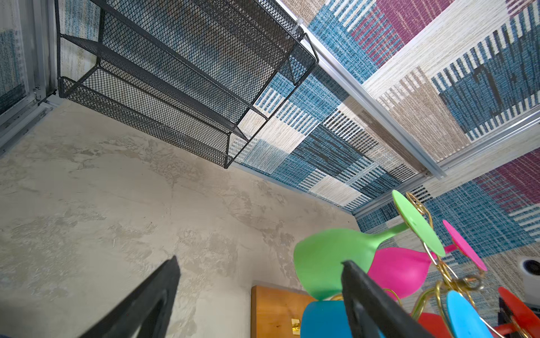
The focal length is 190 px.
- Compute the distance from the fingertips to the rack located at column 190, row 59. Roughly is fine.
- about 447 mm
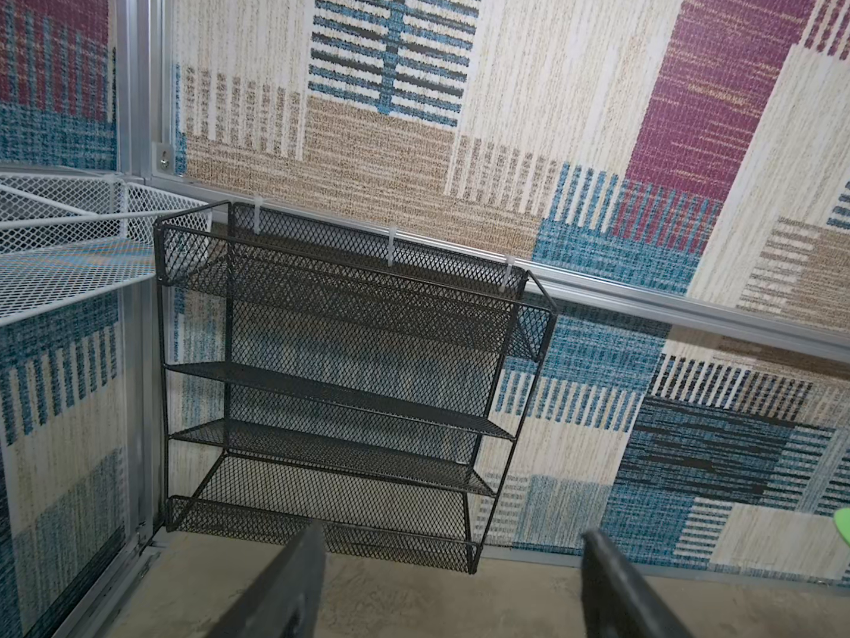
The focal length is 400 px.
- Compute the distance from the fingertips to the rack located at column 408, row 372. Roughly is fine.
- about 427 mm
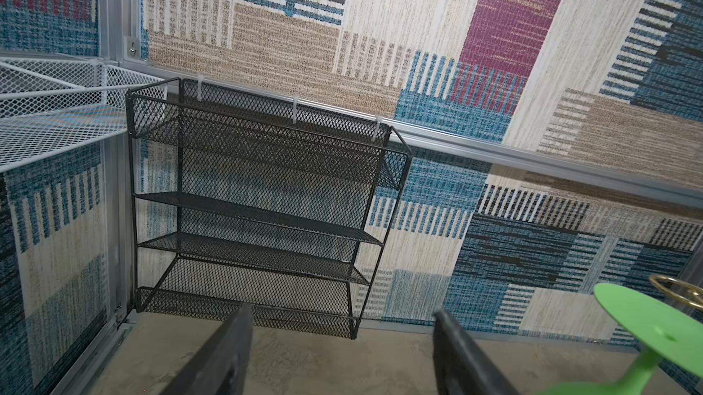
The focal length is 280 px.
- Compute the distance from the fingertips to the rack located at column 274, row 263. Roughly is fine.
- about 431 mm
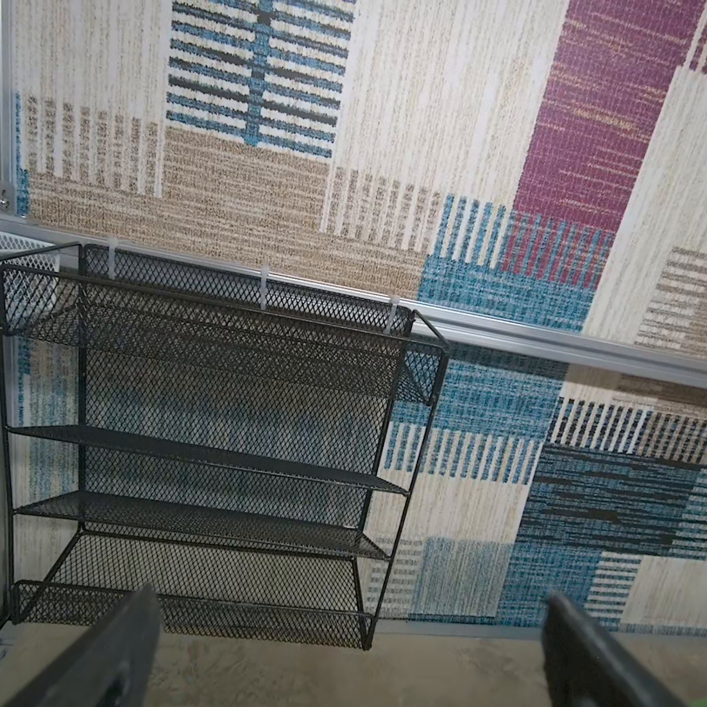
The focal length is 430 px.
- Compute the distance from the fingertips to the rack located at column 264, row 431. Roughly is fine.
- about 419 mm
